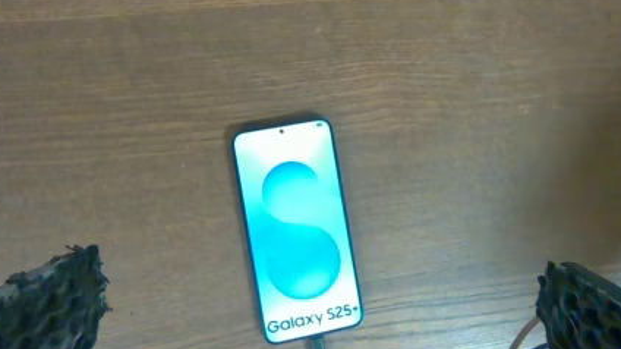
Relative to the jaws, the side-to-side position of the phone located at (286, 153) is 3.2 centimetres to the left.
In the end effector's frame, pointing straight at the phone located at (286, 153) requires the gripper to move down.
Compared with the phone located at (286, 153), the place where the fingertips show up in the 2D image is lower.
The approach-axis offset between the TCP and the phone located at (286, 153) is 23.3 centimetres.
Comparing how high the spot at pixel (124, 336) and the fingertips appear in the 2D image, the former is lower.
